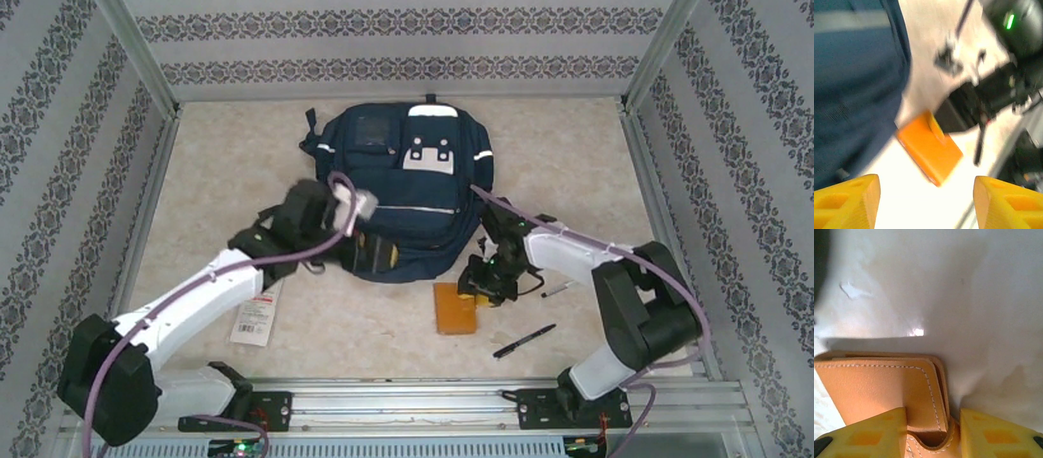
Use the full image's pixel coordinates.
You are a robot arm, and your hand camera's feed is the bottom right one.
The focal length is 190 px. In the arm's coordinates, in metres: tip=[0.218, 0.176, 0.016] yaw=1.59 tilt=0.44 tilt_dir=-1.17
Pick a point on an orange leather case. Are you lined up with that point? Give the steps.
Orange leather case: pixel (879, 392)
Where the gripper would land: (933, 417)
Offset right in the image ≈ -0.028 m
Offset up in the image ≈ 0.011 m
Image right, in the arm's axes = (cos(yaw), sin(yaw)) = (cos(1.59), sin(1.59)) = (-0.019, 1.000)
Image up, in the arm's axes = (-sin(yaw), cos(yaw)) = (-1.000, -0.019)
Move = offset right * image right + offset up * image up = -0.028 * (-0.019, 1.000) + 0.011 * (-1.000, -0.019) = (-0.010, -0.028) m
Target = tip + move = (0.218, 0.176) + (-0.010, -0.028) = (0.208, 0.148) m
Distance to move = sqrt((-0.010)^2 + (-0.028)^2) = 0.030 m
Lined up (within 0.02 m)? 0.030 >= 0.02, so no
